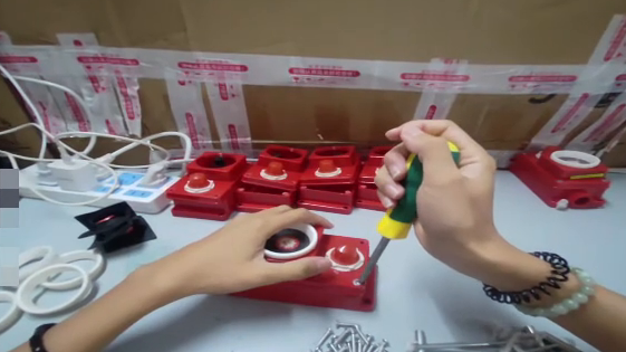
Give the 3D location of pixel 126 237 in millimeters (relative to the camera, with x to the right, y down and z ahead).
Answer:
(-201, 88, 386)

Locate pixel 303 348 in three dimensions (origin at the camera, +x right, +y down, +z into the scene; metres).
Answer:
(-0.007, 0.171, 0.263)

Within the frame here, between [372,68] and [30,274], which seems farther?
[372,68]

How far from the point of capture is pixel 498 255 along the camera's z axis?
193mm

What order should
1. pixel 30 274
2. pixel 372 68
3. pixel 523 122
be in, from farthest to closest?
pixel 523 122 → pixel 372 68 → pixel 30 274

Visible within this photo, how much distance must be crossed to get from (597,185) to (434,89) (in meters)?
0.262

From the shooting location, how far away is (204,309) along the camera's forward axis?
29.9 centimetres

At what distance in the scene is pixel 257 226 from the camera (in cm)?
27.6

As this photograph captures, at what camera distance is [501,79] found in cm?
41.8

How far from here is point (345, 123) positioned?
18.79 inches

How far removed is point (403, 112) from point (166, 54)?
11.90 inches

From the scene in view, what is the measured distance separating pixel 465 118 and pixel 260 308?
394 mm

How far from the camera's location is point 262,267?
254 millimetres

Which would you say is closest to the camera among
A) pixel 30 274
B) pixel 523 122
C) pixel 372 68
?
pixel 30 274

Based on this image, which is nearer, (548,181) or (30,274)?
(30,274)

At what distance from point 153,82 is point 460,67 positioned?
375mm

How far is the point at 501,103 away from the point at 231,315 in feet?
1.480

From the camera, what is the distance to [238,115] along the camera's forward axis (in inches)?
18.82

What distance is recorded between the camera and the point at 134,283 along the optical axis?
0.245 m

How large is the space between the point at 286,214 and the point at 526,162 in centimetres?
39.5

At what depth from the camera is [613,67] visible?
40.8 centimetres

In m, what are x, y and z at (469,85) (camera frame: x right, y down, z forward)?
(0.190, -0.144, 0.424)
